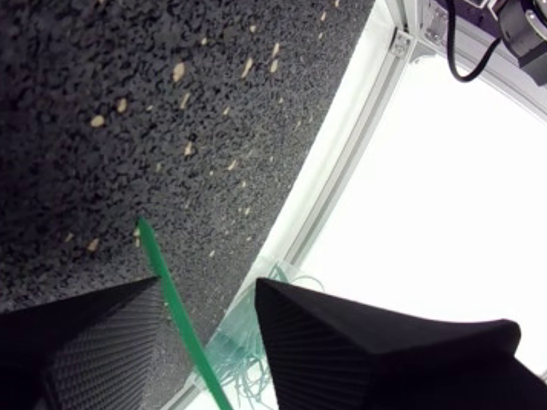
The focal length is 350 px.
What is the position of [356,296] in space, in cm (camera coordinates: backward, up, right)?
(-75.3, -20.3, 19.0)

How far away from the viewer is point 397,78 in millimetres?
560

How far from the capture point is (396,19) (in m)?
0.433

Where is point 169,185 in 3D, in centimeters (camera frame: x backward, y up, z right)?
(-11.7, 0.7, -3.6)

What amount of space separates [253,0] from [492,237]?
679 millimetres

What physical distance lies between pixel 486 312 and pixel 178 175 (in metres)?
0.761

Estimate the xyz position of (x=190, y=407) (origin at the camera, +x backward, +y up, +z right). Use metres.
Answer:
(-0.581, -0.397, -0.145)

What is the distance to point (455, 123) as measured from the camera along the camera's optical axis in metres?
0.569

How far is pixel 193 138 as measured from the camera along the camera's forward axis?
0.115 m

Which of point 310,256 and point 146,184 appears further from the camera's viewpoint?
point 310,256

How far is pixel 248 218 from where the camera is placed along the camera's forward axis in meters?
0.238

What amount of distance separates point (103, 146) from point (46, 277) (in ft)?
0.138

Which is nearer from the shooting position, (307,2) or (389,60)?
(307,2)

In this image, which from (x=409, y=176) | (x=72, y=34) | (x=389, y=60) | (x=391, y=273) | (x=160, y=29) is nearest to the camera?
(x=72, y=34)

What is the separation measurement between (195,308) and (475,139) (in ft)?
1.875

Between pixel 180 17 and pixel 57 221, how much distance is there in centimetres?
6.0

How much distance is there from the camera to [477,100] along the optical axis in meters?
0.541

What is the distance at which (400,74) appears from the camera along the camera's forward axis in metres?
0.554

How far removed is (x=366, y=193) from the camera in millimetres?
678

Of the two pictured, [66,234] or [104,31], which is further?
[66,234]

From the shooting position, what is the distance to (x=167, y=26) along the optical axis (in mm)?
73

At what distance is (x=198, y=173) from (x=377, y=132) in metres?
0.563

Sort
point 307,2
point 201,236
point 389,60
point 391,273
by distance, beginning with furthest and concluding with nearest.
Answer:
point 391,273, point 389,60, point 201,236, point 307,2
